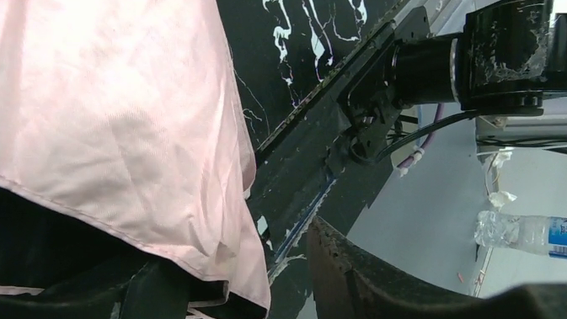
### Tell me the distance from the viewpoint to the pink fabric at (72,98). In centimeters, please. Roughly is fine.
11 cm.

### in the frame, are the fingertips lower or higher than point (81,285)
Higher.

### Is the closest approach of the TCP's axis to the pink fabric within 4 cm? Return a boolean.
False

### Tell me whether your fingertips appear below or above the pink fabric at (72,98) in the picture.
Below.

